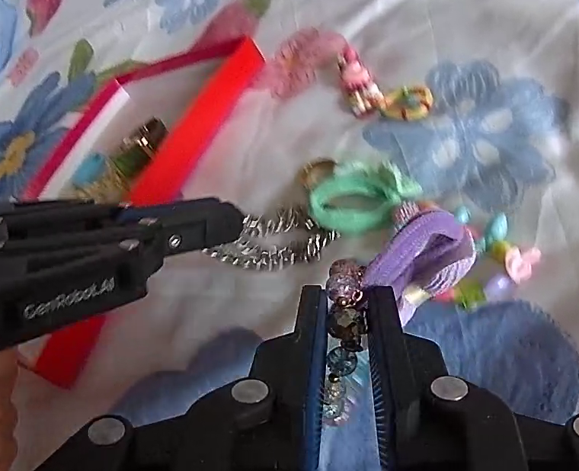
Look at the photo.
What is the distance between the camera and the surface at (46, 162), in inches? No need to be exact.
The distance between the lens and the surface at (46, 162) is 17 in.
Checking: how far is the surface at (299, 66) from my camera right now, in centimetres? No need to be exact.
From the lens, the surface at (299, 66) is about 33 cm away.
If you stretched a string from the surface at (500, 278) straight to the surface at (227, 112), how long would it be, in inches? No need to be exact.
distance from the surface at (500, 278) to the surface at (227, 112) is roughly 9 in
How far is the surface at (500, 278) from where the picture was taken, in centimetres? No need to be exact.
The surface at (500, 278) lies at roughly 17 cm from the camera.
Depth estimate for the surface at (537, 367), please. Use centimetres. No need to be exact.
The surface at (537, 367) appears at a camera distance of 14 cm.
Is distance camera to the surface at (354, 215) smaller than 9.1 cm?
no
